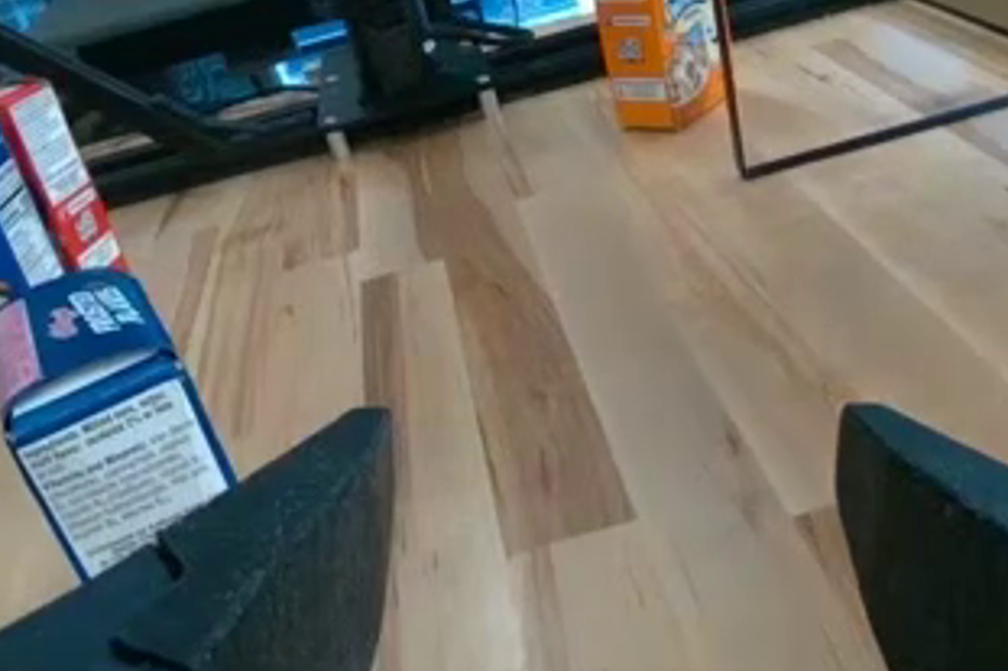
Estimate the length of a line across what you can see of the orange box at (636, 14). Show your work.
True size: about 6.7 cm
Edges: (597, 22), (709, 2)
Size in the image = sqrt((709 - 597)^2 + (22 - 2)^2) = 114 px
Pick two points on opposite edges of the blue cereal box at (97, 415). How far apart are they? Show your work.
True size: about 3.9 cm
Edges: (18, 455), (183, 373)
Size in the image = sqrt((183 - 18)^2 + (455 - 373)^2) = 184 px
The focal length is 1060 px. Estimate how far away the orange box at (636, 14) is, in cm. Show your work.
Distance from the camera = focal length * true size / size in the image = 1060 * 6.7 / 114 = 62.3 cm
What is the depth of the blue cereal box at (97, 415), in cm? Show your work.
Distance from the camera = focal length * true size / size in the image = 1060 * 3.9 / 184 = 22.5 cm
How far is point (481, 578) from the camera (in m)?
0.33
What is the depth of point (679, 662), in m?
0.28
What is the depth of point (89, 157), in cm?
78.3
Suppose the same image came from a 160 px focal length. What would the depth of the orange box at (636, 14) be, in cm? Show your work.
Distance from the camera = focal length * true size / size in the image = 160 * 6.7 / 114 = 9.4 cm
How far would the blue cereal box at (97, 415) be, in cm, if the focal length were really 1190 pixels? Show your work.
Distance from the camera = focal length * true size / size in the image = 1190 * 3.9 / 184 = 25.2 cm
